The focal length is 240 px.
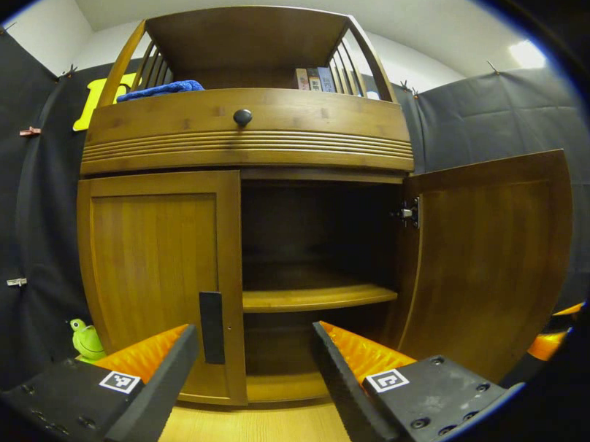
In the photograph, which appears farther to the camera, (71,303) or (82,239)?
(71,303)

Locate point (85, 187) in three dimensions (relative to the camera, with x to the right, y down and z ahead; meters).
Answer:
(-0.333, -0.064, 0.261)

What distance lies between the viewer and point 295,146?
0.322 meters

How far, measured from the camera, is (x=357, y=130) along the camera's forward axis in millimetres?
337

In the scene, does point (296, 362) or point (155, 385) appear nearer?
point (155, 385)

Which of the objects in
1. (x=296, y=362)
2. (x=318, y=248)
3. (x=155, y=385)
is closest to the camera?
(x=155, y=385)

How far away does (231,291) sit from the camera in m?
0.314

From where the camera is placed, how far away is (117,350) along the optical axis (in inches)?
11.00

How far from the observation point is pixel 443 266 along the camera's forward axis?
0.271 m

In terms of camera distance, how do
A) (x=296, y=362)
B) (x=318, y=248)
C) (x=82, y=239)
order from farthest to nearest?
(x=318, y=248) → (x=296, y=362) → (x=82, y=239)

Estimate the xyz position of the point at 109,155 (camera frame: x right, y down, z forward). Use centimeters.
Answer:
(-28.9, -12.1, 27.0)

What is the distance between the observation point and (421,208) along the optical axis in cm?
31.4

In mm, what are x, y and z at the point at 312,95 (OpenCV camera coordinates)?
(37, -229, 328)

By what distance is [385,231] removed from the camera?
1.394 ft

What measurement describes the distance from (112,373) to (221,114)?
0.363 metres

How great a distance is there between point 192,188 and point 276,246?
406 millimetres

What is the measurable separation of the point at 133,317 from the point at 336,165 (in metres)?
0.431

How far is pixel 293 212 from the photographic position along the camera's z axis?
678 millimetres

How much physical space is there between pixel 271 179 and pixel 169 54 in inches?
26.90

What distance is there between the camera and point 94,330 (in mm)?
362

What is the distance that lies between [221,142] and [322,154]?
0.147m

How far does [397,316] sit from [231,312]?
11.19 inches
